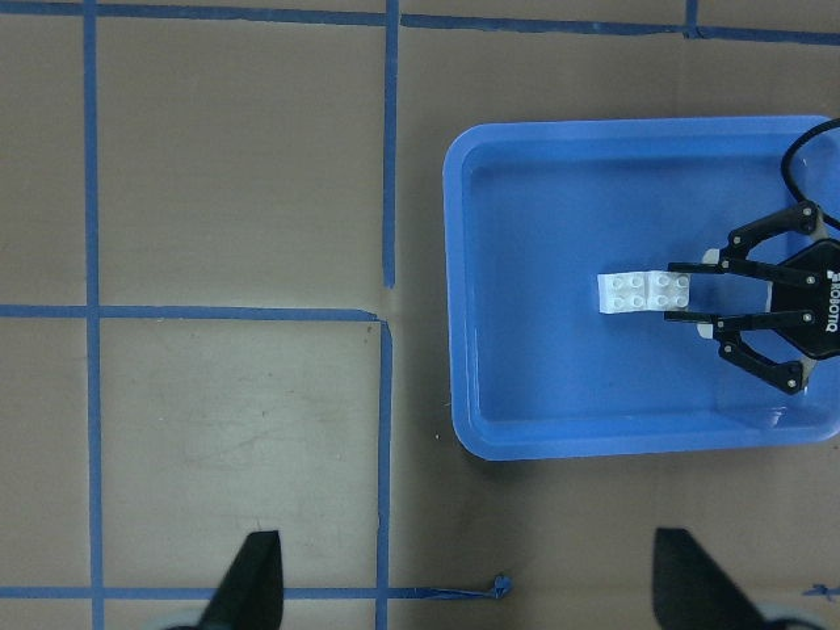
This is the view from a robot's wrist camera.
Say whether the blue tray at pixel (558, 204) is left of the gripper.
no
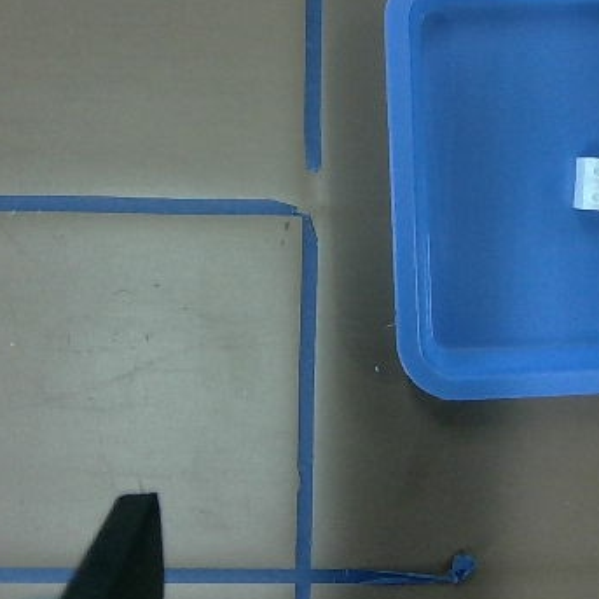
Say whether the blue tray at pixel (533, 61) is left of the gripper.
no
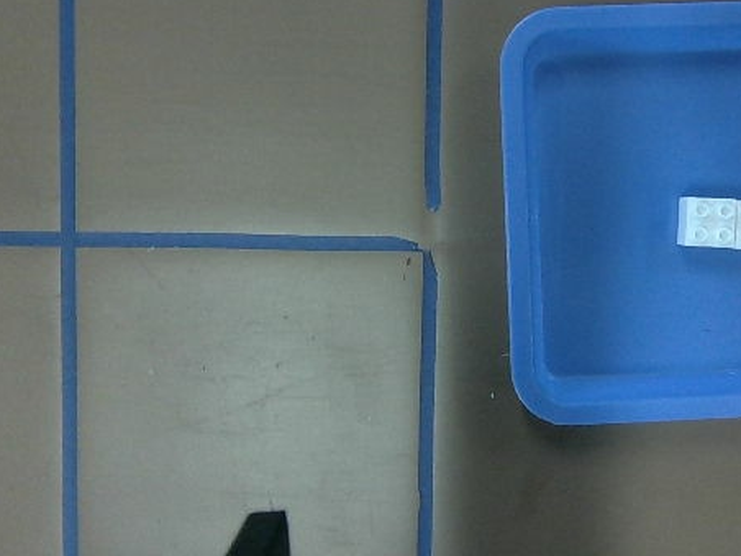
Say whether the block at pixel (704, 217) is left of the gripper.
no
